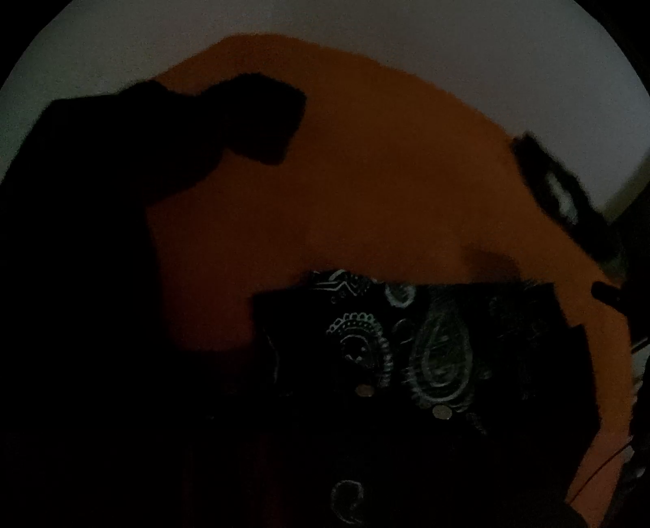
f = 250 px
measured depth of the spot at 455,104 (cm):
36
